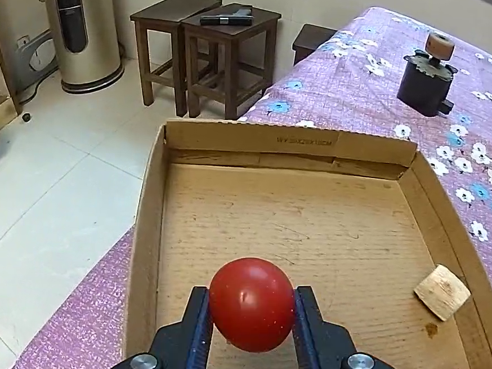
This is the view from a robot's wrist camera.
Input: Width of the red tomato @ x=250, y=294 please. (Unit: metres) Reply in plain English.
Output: From the image, the width of the red tomato @ x=250, y=294 is estimated at 0.027 metres.
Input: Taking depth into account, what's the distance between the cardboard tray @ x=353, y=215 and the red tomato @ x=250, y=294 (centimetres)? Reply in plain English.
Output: From the cardboard tray @ x=353, y=215 to the red tomato @ x=250, y=294 it is 16.0 centimetres.
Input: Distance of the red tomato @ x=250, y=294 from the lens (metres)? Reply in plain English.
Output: The camera sees the red tomato @ x=250, y=294 at a depth of 0.105 metres.
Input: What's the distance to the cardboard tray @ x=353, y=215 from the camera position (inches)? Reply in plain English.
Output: Seen from the camera, the cardboard tray @ x=353, y=215 lies at a depth of 9.7 inches.
